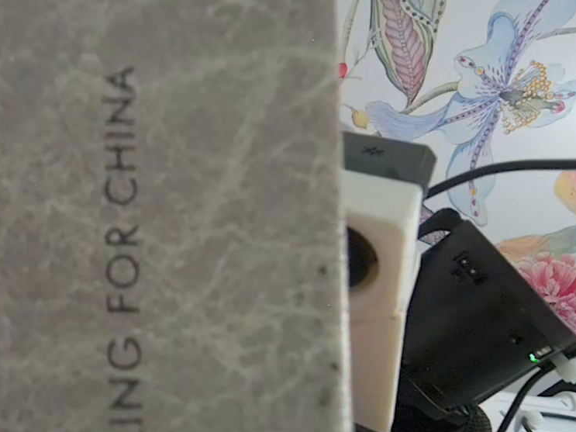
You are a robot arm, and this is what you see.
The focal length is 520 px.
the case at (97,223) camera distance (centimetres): 6.4
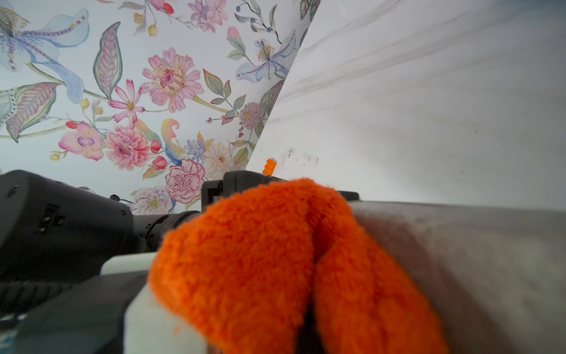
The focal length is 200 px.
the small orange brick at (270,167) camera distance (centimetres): 58.5
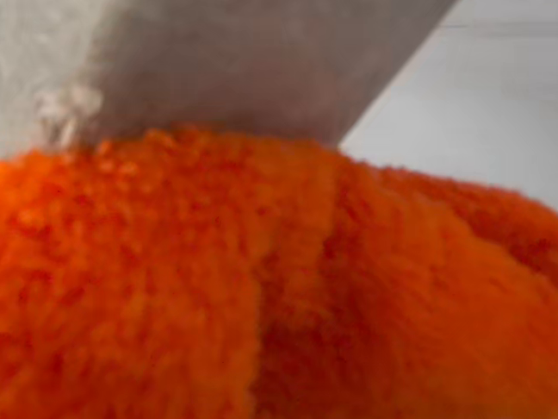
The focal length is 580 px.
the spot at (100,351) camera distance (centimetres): 5.5
